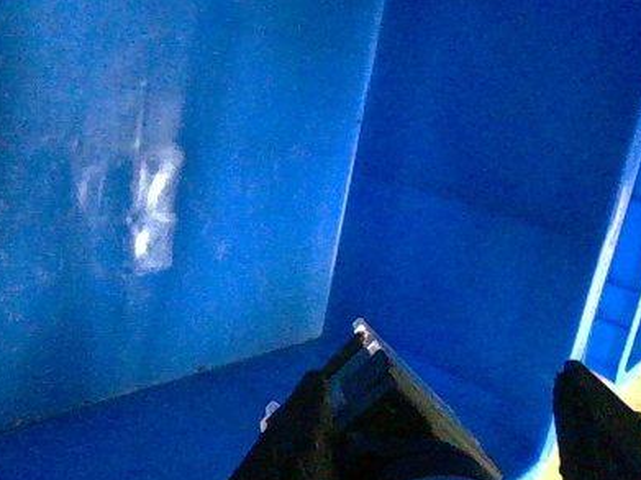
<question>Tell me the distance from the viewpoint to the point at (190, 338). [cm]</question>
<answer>Approximately 34.8 cm.</answer>
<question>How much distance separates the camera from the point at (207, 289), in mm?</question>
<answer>Approximately 349 mm.</answer>
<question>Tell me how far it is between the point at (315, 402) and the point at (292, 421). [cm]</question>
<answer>Approximately 0.6 cm.</answer>
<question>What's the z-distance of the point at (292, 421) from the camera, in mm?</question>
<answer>Approximately 83 mm.</answer>
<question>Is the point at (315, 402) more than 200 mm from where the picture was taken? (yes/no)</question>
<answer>No.</answer>
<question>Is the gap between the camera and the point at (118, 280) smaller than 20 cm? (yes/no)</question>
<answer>No.</answer>
